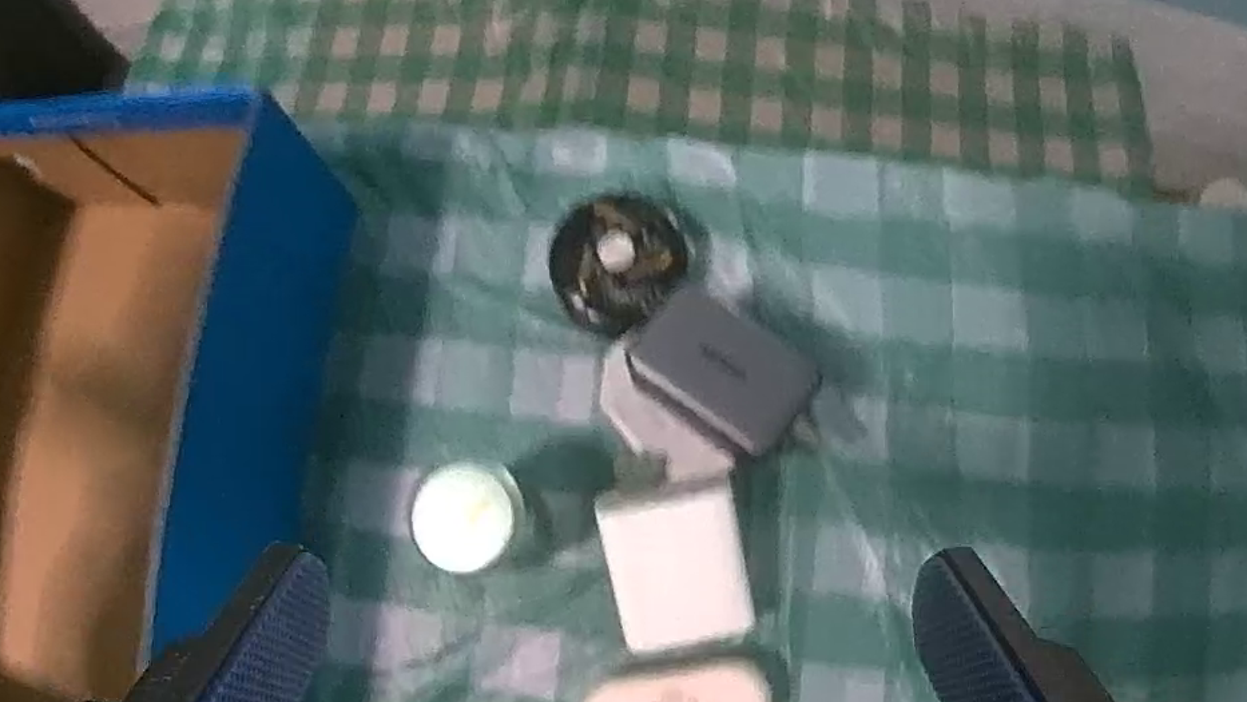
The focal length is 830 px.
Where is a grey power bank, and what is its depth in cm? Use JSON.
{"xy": [705, 357], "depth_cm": 29.3}
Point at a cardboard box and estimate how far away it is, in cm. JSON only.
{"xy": [58, 435], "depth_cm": 36.3}
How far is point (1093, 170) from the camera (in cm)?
70.9
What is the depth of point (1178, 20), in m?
0.698
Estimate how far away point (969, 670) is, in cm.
9.3
